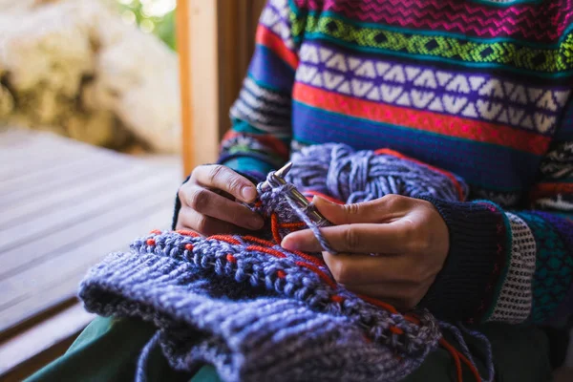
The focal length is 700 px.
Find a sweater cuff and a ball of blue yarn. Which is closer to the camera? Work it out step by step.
Sweater cuff: pixel (468, 261), depth: about 52.6 cm
Ball of blue yarn: pixel (367, 176), depth: about 60.1 cm
Depths: 52.6 < 60.1
Answer: sweater cuff
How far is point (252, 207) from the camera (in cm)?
55.3
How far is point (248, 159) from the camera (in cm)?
72.5
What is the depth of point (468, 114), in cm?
62.1
